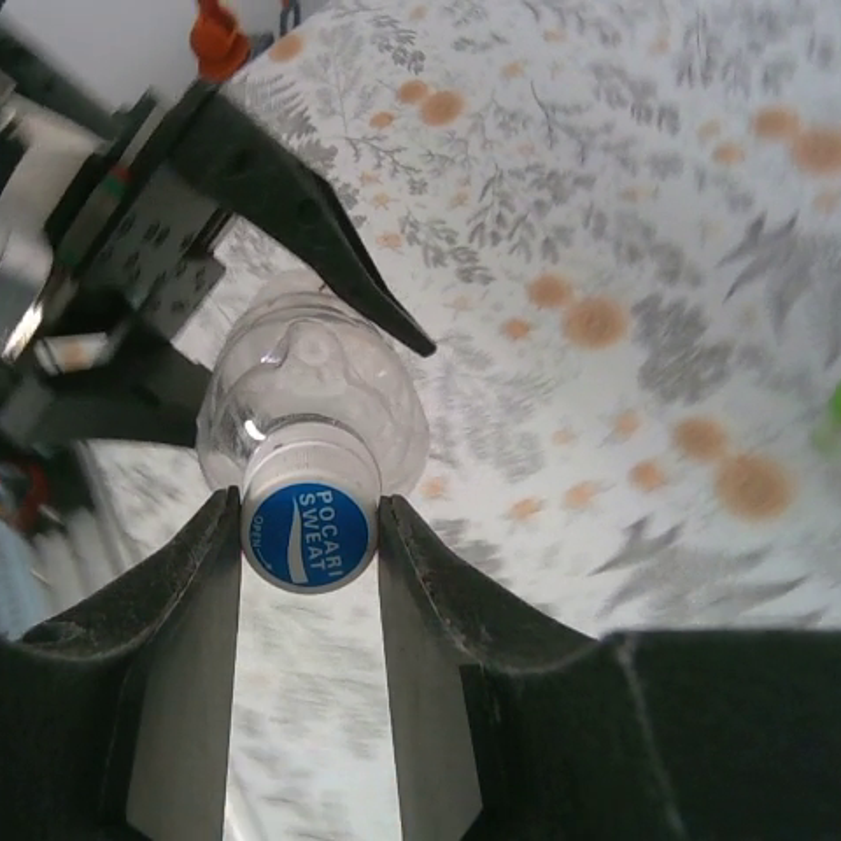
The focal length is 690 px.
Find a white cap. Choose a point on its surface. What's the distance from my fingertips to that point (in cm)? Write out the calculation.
Where the fingertips would meet: pixel (312, 506), depth ~ 14.9 cm
White cap: pixel (310, 482), depth ~ 13.9 cm
Forward = object depth - fingertip depth = 13.9 - 14.9 = -1.0 cm
Right of the fingertips ~ 0.0 cm
Down from the fingertips ~ -0.6 cm
Distance = sqrt(forward**2 + right**2 + down**2) = sqrt((-1.0)**2 + 0.0**2 + (-0.6)**2) = 1.2 cm
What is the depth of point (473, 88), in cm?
61.1
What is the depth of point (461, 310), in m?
0.526
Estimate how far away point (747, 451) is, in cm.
41.5
